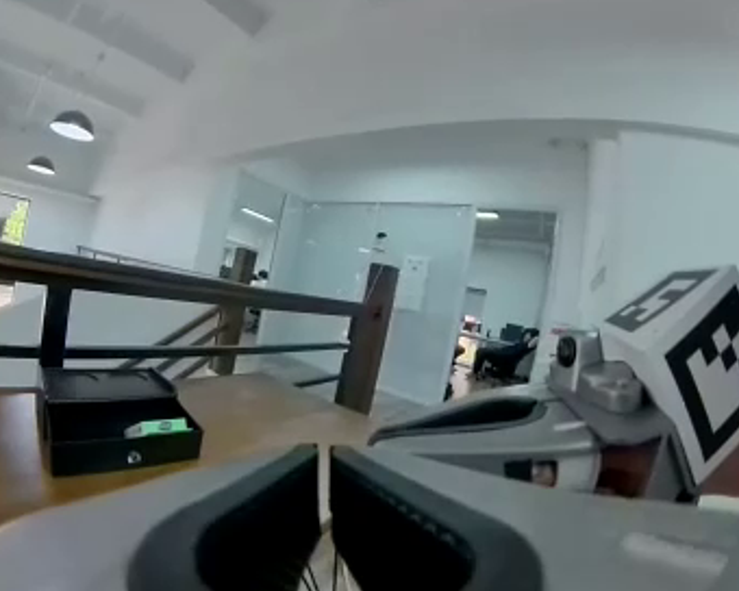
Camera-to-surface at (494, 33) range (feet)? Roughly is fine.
6 ft

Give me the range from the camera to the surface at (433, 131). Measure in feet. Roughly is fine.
6 ft

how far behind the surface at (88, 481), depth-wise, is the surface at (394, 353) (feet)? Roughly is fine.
12 ft

